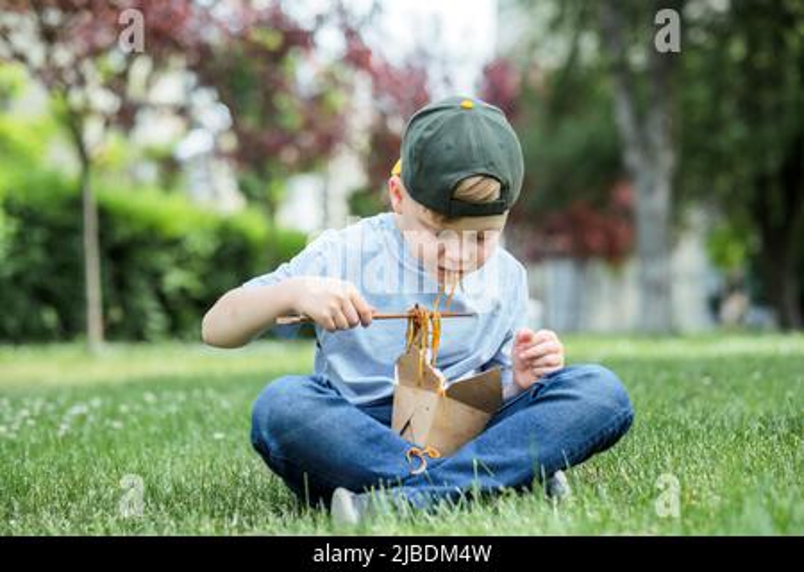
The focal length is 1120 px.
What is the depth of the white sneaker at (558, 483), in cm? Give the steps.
Edges: (559, 470), (559, 500)
Actual span across the view ~ 6.8 cm
Apparent span = 500 - 470 = 30 px
Depth = focal length * actual span / apparent span = 1120 * 6.8 / 30 = 253.9 cm
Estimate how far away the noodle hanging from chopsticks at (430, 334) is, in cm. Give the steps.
Edges: (447, 279), (419, 383)
Actual span across the view ~ 25.5 cm
Apparent span = sqrt((447 - 419)**2 + (383 - 279)**2) = 108 px
Depth = focal length * actual span / apparent span = 1120 * 25.5 / 108 = 264.4 cm
